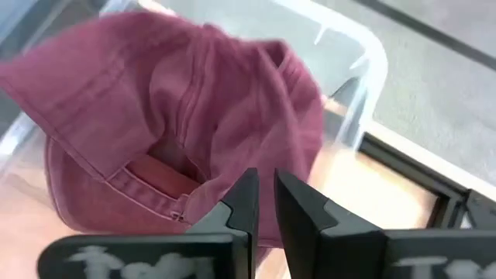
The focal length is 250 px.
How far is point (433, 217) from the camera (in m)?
0.285
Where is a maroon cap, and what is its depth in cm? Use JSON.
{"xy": [169, 105], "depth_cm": 17.1}
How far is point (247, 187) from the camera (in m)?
0.086
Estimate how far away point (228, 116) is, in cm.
16.4
